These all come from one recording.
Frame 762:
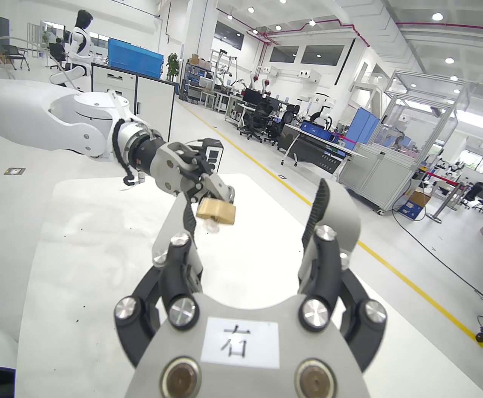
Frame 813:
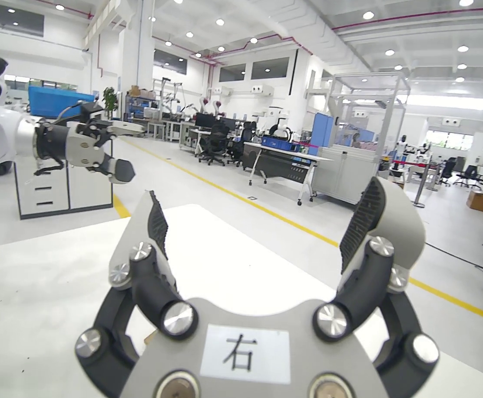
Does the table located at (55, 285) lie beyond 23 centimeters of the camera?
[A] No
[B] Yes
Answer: [B] Yes
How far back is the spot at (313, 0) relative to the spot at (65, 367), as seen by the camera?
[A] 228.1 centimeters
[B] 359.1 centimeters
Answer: [B] 359.1 centimeters
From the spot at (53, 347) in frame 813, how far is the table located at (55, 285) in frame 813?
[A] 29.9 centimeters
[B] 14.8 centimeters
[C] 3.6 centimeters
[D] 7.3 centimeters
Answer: [B] 14.8 centimeters
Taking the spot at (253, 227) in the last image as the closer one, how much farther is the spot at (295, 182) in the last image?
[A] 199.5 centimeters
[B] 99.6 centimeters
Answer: [A] 199.5 centimeters
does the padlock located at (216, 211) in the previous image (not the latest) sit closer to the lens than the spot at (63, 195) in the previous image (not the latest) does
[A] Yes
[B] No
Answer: [A] Yes
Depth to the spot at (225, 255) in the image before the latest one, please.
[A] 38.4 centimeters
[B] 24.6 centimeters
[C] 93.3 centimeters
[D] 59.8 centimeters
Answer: [A] 38.4 centimeters
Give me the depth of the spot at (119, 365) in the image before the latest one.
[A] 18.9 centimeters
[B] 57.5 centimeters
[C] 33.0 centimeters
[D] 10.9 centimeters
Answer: [A] 18.9 centimeters
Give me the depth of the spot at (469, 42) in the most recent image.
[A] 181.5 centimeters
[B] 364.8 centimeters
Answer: [B] 364.8 centimeters
